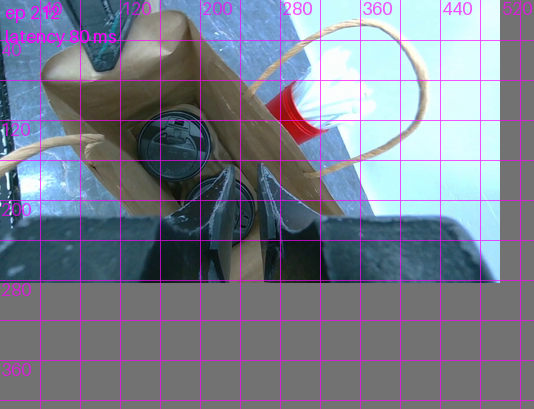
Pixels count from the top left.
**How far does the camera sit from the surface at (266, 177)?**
122 mm

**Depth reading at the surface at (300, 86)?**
401 mm

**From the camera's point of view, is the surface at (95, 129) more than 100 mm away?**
Yes

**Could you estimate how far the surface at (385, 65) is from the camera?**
659 mm

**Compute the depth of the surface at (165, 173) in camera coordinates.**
318 mm

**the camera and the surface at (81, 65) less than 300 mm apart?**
Yes

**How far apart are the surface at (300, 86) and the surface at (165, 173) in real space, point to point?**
239 mm

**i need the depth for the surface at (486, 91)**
520 mm

